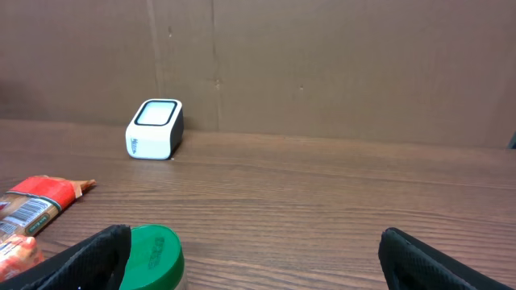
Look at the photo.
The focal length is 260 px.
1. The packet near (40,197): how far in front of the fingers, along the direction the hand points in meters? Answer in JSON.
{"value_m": 0.220}
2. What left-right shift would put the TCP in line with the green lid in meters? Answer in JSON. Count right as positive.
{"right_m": -0.077}
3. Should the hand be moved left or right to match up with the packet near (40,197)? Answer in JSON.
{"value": "left"}
